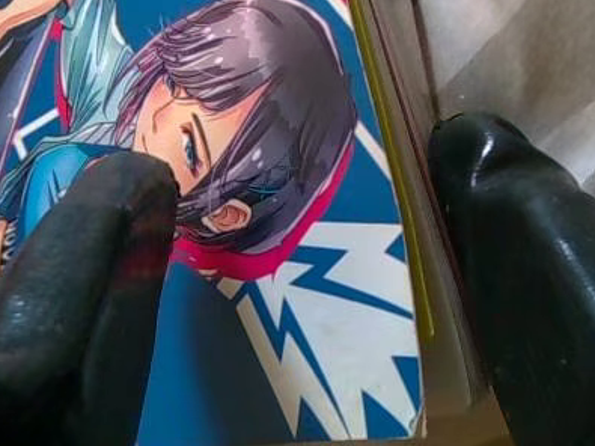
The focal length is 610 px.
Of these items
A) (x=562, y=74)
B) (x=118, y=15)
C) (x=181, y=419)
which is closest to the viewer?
(x=562, y=74)

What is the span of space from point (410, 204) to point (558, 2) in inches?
1.52

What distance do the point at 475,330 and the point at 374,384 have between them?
0.67 inches

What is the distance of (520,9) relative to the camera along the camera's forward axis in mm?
92

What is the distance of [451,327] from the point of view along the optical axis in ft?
0.296

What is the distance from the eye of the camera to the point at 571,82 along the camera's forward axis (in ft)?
0.294

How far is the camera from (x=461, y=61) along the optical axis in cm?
9.9

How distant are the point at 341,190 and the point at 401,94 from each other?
20 mm

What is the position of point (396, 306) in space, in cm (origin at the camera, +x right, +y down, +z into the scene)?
(1.5, 1.2, 9.1)

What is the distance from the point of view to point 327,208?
101 millimetres

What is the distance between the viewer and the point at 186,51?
0.126 meters

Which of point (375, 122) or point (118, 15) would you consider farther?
point (118, 15)

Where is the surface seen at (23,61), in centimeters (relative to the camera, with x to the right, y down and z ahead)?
(-7.1, -4.2, 15.2)

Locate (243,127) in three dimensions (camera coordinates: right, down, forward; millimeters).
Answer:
(-10, -18, 114)

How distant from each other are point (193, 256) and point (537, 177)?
0.205 feet

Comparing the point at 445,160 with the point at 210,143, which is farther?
the point at 210,143

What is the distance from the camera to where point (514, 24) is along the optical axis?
0.305 feet

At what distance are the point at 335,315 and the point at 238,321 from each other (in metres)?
0.019

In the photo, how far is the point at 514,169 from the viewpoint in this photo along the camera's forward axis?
0.088 m

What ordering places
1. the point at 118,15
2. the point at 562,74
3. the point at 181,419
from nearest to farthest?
the point at 562,74
the point at 181,419
the point at 118,15

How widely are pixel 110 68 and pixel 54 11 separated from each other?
0.095 feet

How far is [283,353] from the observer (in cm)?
10.1
